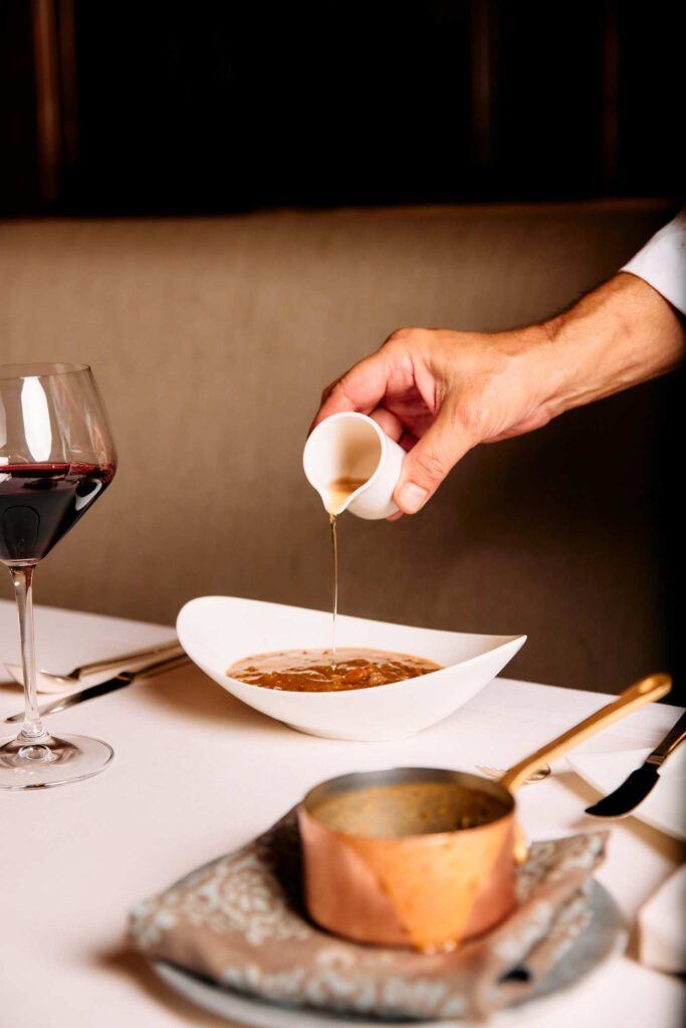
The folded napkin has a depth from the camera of 69.7 cm.
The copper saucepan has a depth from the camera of 69.9 cm.
